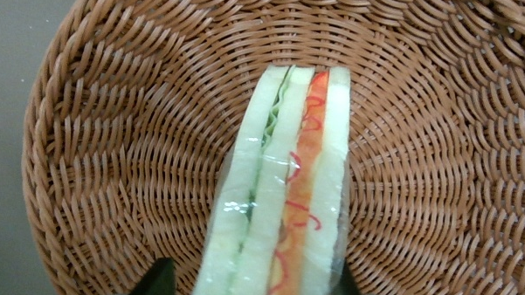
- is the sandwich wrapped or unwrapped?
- it's wrapped in clear plastic.
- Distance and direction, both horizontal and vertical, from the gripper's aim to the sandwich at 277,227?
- Translate 1.1 centimetres right and 3.3 centimetres up.
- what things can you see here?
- a wrapped sandwich, a wicker basket, a grey surface
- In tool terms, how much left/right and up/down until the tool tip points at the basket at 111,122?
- About 9.0 centimetres left and 6.8 centimetres up.
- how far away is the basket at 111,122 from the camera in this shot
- Depth: 20.5 centimetres.
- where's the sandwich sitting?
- it's in the woven basket.
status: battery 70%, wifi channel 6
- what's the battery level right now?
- the battery is at 70%.
